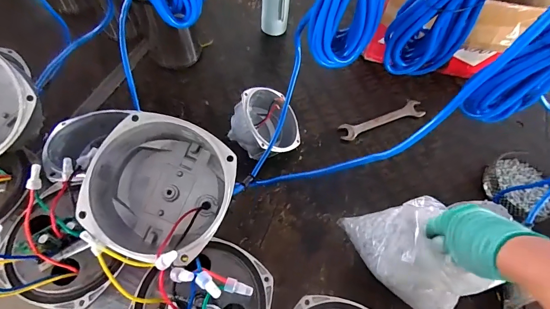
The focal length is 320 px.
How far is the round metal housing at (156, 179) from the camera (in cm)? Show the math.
Opposite edges: (190, 122), (124, 255)
Real size parallel to the image plane ≈ 15.6 cm
Apparent size = √((190 - 124)² + (255 - 122)²) = 148 px
Distance from the camera = focal length × real size / apparent size = 320 × 15.6 / 148 = 33.7 cm
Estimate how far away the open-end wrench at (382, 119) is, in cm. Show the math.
Opposite edges: (340, 138), (422, 110)
Real size parallel to the image plane ≈ 19.6 cm
Apparent size = √((422 - 340)² + (138 - 110)²) = 87 px
Distance from the camera = focal length × real size / apparent size = 320 × 19.6 / 87 = 72.1 cm
